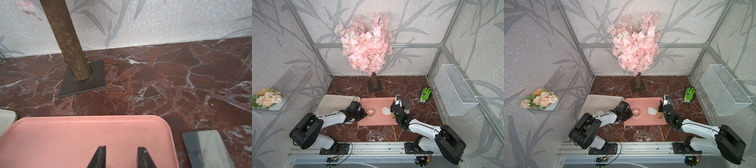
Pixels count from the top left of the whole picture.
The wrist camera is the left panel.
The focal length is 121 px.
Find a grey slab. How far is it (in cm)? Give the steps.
Pixel: (209, 160)
Edge pixels: (192, 167), (229, 156)
Apparent size = √((229 − 192)² + (167 − 156)²) = 39 px
Real size ≈ 6.5 cm
Distance from the camera = focal length × real size ÷ apparent size = 121 × 6.5 ÷ 39 = 20.2 cm
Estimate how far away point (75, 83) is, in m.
0.39
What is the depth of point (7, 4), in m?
0.48
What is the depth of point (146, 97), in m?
0.32
